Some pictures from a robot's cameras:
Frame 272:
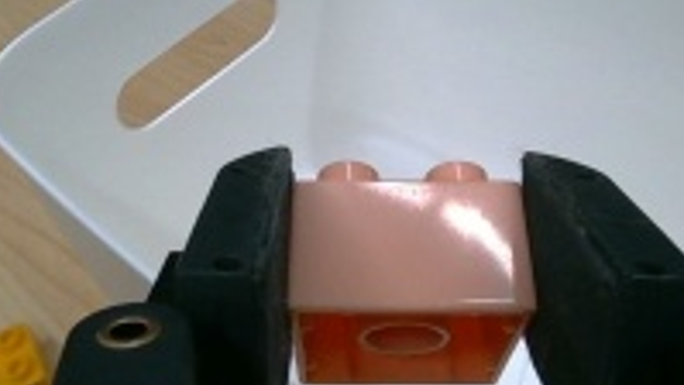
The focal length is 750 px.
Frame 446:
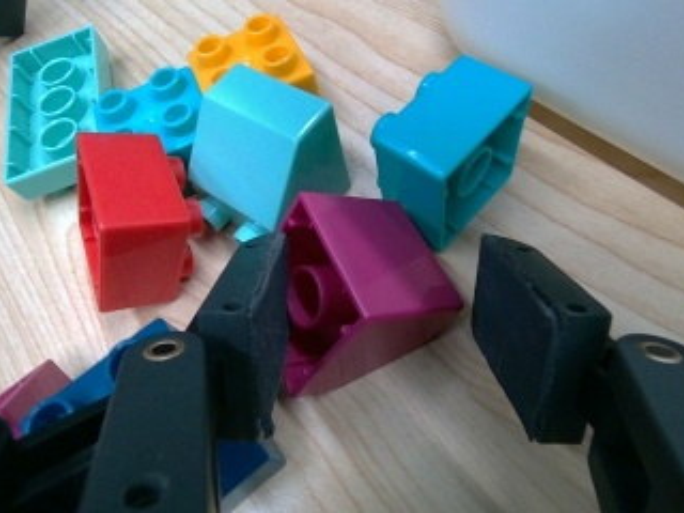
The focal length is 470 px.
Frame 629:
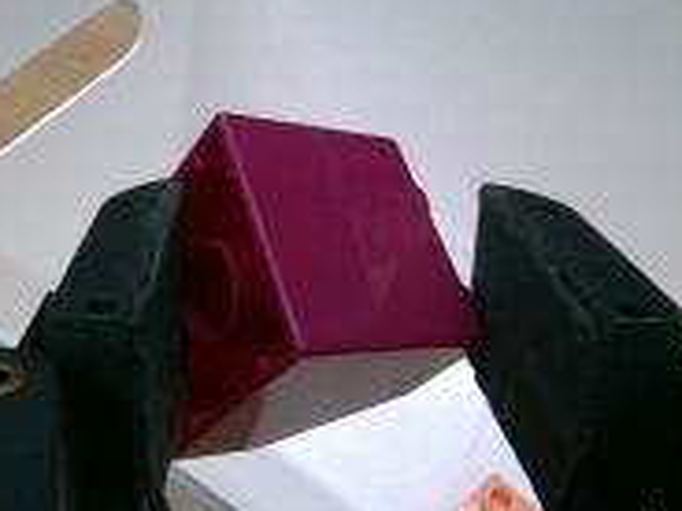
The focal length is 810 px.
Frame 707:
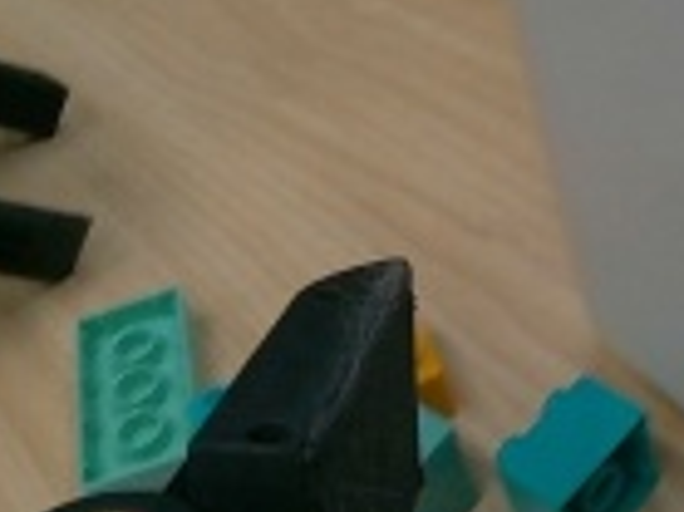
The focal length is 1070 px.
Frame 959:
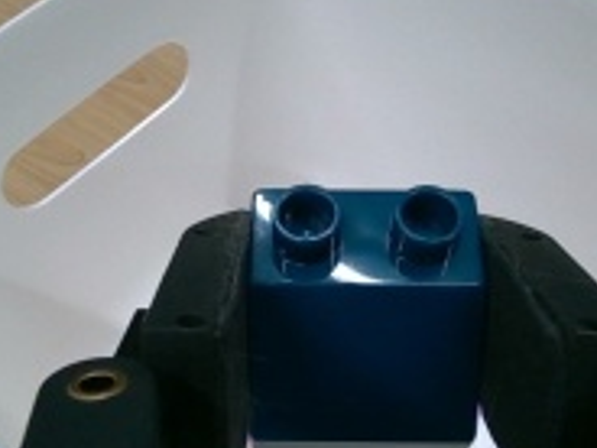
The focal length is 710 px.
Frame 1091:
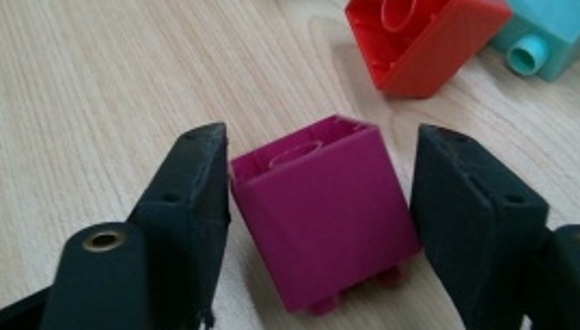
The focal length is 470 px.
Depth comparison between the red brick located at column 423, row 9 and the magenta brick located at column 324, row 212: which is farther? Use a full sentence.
When the red brick located at column 423, row 9 and the magenta brick located at column 324, row 212 are compared by camera distance, the farther is the red brick.
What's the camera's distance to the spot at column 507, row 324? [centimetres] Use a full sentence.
The spot at column 507, row 324 sits 7.4 cm from the camera.
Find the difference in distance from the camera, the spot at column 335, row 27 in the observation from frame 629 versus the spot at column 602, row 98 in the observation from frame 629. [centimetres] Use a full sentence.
Behind the spot at column 602, row 98 in the observation from frame 629, at a greater camera distance, sits the spot at column 335, row 27 in the observation from frame 629, by 4.4 cm.
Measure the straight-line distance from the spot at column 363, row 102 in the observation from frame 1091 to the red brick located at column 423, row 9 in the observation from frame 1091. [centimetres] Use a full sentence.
distance from the spot at column 363, row 102 in the observation from frame 1091 to the red brick located at column 423, row 9 in the observation from frame 1091 is roughly 3.1 cm
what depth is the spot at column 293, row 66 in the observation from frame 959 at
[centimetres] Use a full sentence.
The spot at column 293, row 66 in the observation from frame 959 lies at roughly 28.4 cm from the camera.
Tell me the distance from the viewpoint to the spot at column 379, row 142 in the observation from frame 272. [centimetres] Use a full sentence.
The picture puts the spot at column 379, row 142 in the observation from frame 272 at a depth of 37.2 cm.
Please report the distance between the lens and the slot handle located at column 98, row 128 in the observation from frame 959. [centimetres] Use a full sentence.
From where the picture was taken, the slot handle located at column 98, row 128 in the observation from frame 959 is about 39.1 cm away.
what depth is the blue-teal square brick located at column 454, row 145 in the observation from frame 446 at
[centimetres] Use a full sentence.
In camera coordinates, the blue-teal square brick located at column 454, row 145 in the observation from frame 446 has a depth of 9.5 cm.
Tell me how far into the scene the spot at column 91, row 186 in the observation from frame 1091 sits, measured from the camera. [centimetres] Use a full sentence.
From the lens, the spot at column 91, row 186 in the observation from frame 1091 is about 13.3 cm away.
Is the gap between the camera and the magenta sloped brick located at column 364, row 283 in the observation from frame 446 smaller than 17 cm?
Yes.
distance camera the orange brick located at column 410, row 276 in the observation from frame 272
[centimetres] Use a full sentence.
The range from the camera to the orange brick located at column 410, row 276 in the observation from frame 272 is 9.7 cm.
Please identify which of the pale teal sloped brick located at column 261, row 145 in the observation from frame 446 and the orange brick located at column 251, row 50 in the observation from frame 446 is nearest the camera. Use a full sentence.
Comparing the pale teal sloped brick located at column 261, row 145 in the observation from frame 446 and the orange brick located at column 251, row 50 in the observation from frame 446, the smaller distance from the camera belongs to the pale teal sloped brick.
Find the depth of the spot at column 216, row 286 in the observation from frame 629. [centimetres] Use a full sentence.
In camera coordinates, the spot at column 216, row 286 in the observation from frame 629 has a depth of 9.6 cm.
